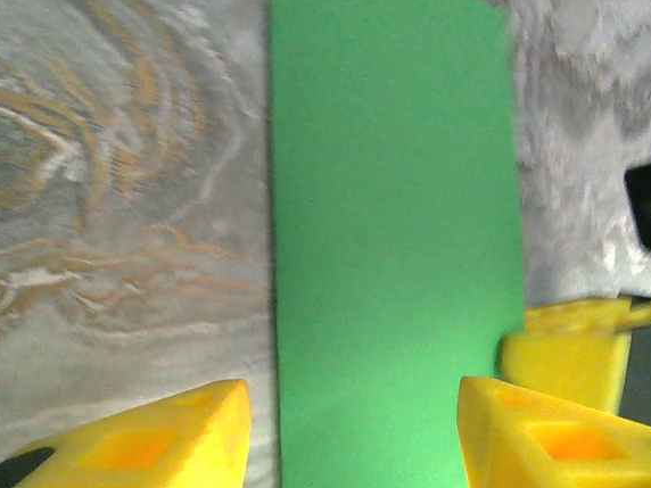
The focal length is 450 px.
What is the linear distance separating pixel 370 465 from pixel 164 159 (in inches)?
4.50

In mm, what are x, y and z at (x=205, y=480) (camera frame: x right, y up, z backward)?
(-18, -36, -69)

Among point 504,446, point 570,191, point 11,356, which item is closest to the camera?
point 504,446

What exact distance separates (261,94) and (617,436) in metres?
0.102

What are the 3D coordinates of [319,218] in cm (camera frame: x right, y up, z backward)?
(-0.2, 0.7, -12.9)

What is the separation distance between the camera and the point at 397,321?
0.486ft

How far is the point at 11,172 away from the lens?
0.083 m

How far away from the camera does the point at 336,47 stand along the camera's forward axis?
4.99 inches

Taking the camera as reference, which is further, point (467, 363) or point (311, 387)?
point (467, 363)

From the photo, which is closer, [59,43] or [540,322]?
[59,43]

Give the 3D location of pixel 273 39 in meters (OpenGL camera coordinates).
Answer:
(-0.013, 0.053, -0.114)

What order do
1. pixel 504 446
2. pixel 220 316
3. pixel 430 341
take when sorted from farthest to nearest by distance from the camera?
1. pixel 430 341
2. pixel 220 316
3. pixel 504 446

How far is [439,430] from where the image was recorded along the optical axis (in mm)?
156

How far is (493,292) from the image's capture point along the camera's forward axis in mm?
166

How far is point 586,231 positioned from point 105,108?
279 millimetres

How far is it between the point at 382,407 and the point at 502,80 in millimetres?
133

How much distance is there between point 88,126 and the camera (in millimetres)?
90

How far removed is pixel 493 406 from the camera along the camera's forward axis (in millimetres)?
74

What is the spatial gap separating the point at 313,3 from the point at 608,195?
0.263 m

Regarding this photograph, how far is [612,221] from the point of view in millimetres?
305

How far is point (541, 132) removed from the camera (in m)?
0.217

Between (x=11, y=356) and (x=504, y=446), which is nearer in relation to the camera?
(x=504, y=446)

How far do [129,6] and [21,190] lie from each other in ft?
0.140
